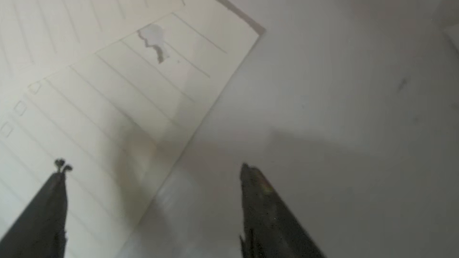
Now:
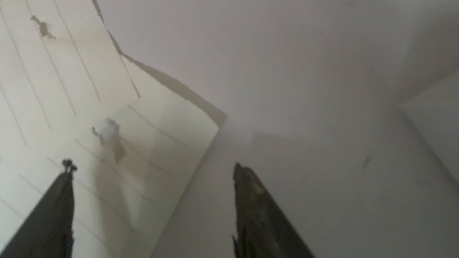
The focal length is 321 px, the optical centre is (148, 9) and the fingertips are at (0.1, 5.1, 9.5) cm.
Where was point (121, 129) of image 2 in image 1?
[165, 34]
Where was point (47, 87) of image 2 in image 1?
out of view
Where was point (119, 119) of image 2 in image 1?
[164, 24]
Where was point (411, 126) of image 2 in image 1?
[454, 49]
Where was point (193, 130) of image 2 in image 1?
[233, 38]
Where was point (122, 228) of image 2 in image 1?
[162, 119]
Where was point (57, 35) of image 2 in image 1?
out of view
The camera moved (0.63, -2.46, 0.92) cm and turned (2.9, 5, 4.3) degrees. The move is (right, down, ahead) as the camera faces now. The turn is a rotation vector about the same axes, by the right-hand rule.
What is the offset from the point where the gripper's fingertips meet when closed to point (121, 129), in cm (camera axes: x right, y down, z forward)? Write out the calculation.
Same point in image 1: (165, 34)
Lens distortion: small
With the camera's turn undone = (165, 34) rotated by (-2.9, -5, -4.3) degrees = (139, 50)
Disparity in y = 50 - 129 = -79 px
Pixels from centre = 50 - 9 = 41 px
Depth = (focal length * move down - pixels from centre * move ahead) / disparity = (321 * (-2.46) - 41 * 0.92) / (-79) = (-789.66 - 37.72) / (-79) = -827.38 / (-79) = 10.5 cm
Right of the camera: about -0.9 cm
Down from the camera: about 3.7 cm
From the fingertips = (right, down, depth) - fingertips = (-0.9, 3.7, 10.5) - (0.1, 5.1, 9.5) = (-1.0, -1.4, 1.0) cm
Between the fingers? maybe
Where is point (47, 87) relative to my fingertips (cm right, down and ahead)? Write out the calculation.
Same point in image 1: out of view, so can't triangulate
Estimated depth: about 11.7 cm
Right of the camera = (x - centre x) * depth / focal length = (47 - 148) * 11.7 / 321 = -3.7 cm
Down from the camera = (y - centre y) * depth / focal length = (87 - 9) * 11.7 / 321 = 2.8 cm
From the fingertips = (right, down, depth) - fingertips = (-3.7, 2.8, 11.7) - (0.1, 5.1, 9.5) = (-3.8, -2.3, 2.2) cm
Between the fingers? no
